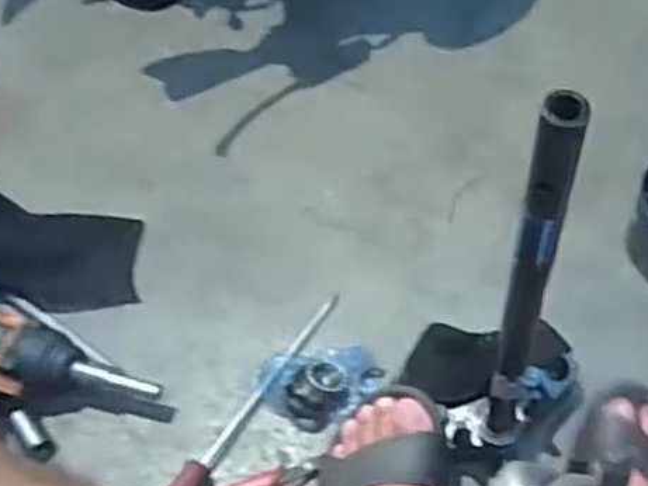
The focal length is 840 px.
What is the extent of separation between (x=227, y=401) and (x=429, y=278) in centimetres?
23.3

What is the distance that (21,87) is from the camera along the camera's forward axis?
3.537 feet

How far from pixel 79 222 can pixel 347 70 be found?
0.362m

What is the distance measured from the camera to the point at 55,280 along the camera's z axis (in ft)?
2.957

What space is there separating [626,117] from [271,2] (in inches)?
19.24

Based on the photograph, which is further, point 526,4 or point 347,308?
point 526,4

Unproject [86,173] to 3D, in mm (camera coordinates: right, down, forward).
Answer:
(-251, -78, 977)

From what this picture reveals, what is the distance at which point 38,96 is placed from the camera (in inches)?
41.92

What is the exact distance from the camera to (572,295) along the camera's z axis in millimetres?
860

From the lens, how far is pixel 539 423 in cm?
74.5

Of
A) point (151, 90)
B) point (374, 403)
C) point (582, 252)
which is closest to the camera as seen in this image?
point (374, 403)

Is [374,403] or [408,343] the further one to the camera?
[408,343]

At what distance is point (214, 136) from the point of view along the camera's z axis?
0.998 m

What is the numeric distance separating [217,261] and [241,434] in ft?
0.637

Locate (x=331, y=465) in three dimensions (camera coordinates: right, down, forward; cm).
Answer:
(0.9, 18.0, 70.4)

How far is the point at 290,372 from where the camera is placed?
0.795 meters

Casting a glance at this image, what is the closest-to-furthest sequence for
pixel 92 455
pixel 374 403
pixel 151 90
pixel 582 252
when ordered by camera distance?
pixel 374 403 → pixel 92 455 → pixel 582 252 → pixel 151 90

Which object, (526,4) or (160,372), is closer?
(160,372)

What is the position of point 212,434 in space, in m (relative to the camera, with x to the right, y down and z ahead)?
(-0.091, 0.164, 0.765)

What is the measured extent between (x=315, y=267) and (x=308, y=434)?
0.182m

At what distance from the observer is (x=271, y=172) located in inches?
37.68

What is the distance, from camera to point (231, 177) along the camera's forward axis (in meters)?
0.960

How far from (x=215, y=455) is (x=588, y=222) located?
0.438 metres
